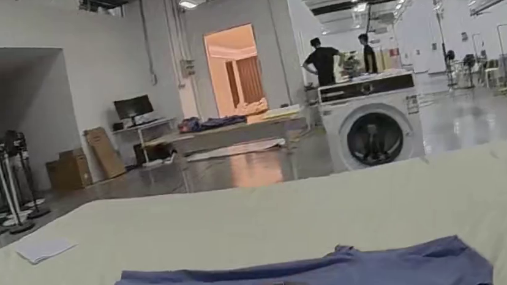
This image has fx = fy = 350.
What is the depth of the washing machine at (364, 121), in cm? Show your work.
Actual span ≈ 58.7 cm
Endpoints: (325, 129), (418, 111)
Apparent span = √((418 − 325)² + (129 − 111)²) = 95 px
Distance = focal length × actual span ÷ apparent span = 350 × 58.7 ÷ 95 = 216.3 cm
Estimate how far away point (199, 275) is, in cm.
61.5
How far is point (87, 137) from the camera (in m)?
5.194
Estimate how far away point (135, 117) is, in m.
5.990
